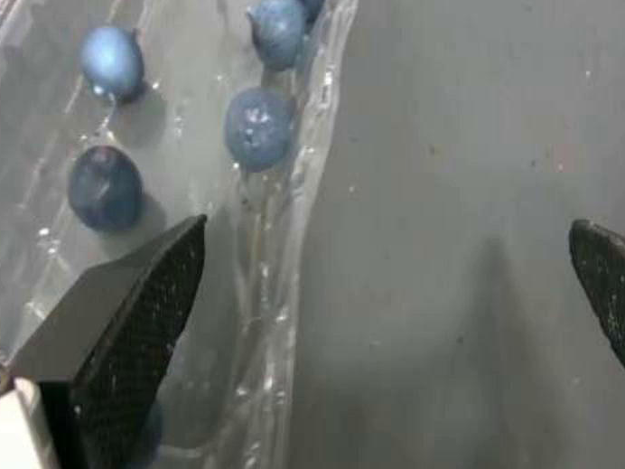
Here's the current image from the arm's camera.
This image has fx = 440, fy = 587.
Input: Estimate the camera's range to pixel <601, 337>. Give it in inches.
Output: It's 5.3 in away.
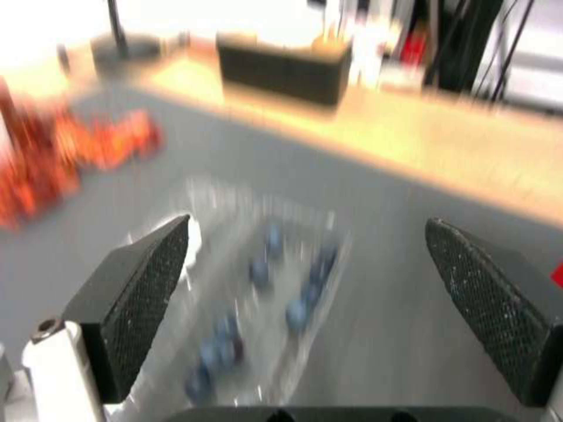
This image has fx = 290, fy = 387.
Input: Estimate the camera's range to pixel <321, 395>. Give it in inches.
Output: It's 8.6 in away.
